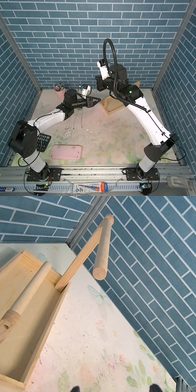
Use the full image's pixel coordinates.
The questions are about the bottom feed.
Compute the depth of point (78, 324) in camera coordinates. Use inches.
18.9
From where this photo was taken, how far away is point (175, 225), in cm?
53.1
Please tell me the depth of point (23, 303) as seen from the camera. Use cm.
22.5
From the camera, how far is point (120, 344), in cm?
54.8
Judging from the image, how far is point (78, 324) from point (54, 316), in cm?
10.5
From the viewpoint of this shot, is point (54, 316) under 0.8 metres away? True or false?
true
